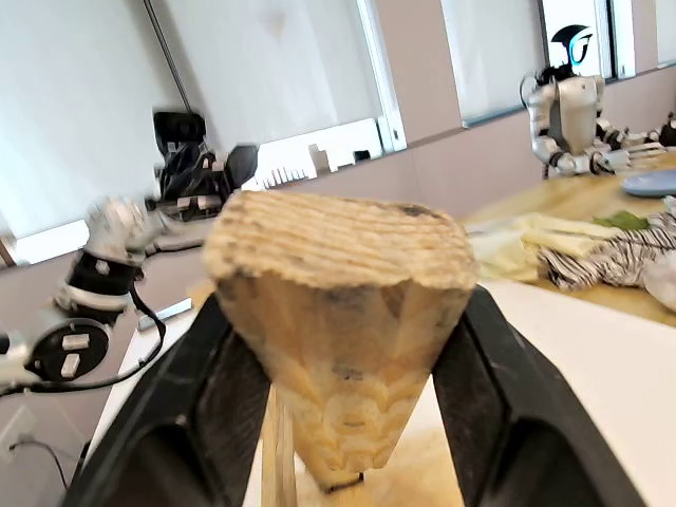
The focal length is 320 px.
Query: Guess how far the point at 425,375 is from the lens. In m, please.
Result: Approximately 0.077 m
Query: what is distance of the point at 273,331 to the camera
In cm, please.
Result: Approximately 6.2 cm
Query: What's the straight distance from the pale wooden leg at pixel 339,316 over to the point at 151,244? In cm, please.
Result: Approximately 36.1 cm
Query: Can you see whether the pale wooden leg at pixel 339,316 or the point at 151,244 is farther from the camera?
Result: The point at 151,244
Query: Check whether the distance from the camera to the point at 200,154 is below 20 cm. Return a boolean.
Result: False
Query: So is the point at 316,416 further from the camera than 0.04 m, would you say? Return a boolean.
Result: True
